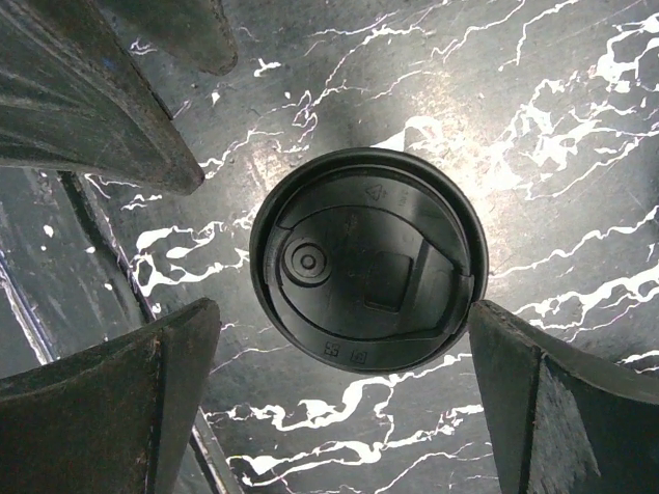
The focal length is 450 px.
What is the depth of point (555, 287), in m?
0.284
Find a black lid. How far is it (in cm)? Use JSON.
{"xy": [371, 256], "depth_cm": 15.7}
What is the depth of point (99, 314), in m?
0.304
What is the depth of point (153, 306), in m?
0.298
